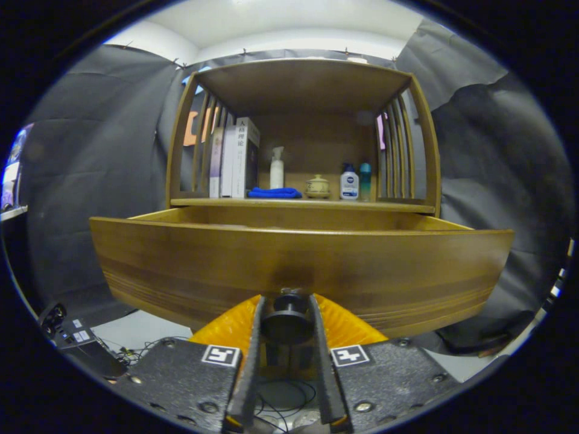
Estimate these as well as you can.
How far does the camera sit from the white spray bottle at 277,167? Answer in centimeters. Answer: 62.9 cm
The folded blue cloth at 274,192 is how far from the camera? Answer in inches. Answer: 21.0 in
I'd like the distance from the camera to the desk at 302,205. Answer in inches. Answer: 12.9 in
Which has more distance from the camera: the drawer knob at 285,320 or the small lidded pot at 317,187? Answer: The small lidded pot
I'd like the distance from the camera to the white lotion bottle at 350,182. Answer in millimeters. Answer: 612 mm
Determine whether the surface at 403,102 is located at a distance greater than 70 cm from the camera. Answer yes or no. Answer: No
